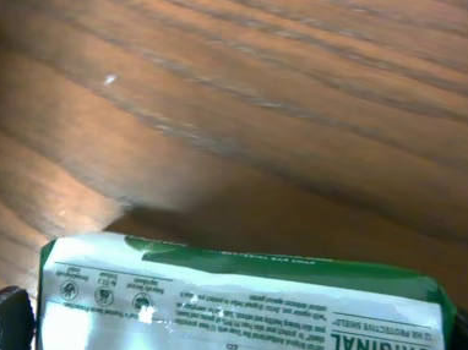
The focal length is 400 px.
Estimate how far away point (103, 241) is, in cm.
8.9
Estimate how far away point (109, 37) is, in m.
0.118
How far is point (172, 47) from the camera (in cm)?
11.4
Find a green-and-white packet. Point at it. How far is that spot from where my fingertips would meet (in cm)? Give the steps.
Where the fingertips would meet: pixel (217, 325), depth: about 9.5 cm
Green-and-white packet: pixel (179, 322), depth: about 8.0 cm
Ahead = object depth - fingertip depth = 8.0 - 9.5 = -1.5 cm
Right of the fingertips: about -0.8 cm
Down from the fingertips: about -0.6 cm
Straight-line distance = sqrt(ahead^2 + right^2 + down^2) = sqrt((-1.5)^2 + (-0.8)^2 + (-0.6)^2) = 1.8 cm
